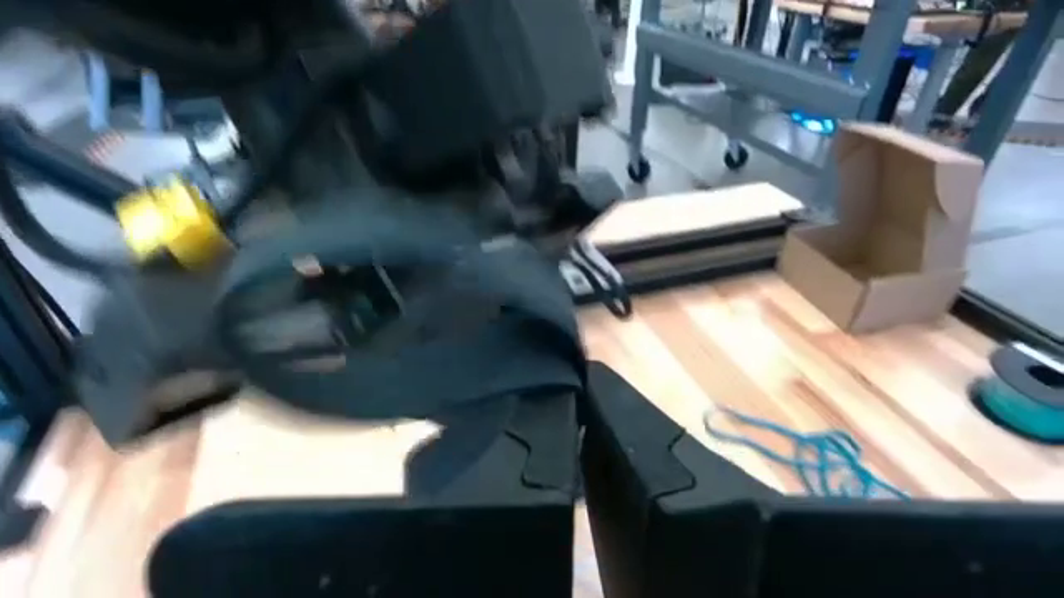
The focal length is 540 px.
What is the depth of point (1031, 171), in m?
2.707
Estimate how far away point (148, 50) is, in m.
0.131
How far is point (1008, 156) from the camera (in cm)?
287.1
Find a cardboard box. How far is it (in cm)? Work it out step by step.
Position in the image: (873, 283)
Endpoints: (849, 331), (917, 138)
Size in pixels = √((917 - 849)² + (331 - 138)²) = 205 px
Actual size ≈ 16.1 cm
Distance from the camera = focal length × actual size / size in pixels = 540 × 16.1 / 205 = 42.4 cm
